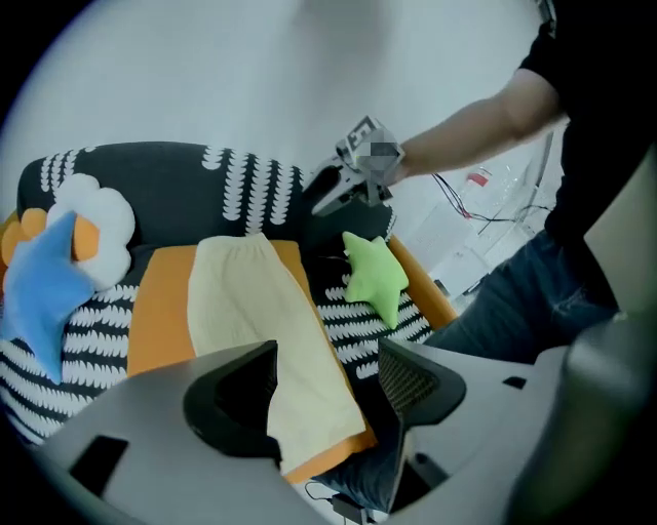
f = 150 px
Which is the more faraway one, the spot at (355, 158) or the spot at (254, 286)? the spot at (254, 286)
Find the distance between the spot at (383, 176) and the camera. roughly 23.1 cm
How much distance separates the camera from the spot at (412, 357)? roughly 7.4 cm
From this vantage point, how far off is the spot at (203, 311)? roughly 20.6 cm
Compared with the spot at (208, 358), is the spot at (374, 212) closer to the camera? nope
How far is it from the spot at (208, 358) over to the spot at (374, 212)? roughly 65.2 cm
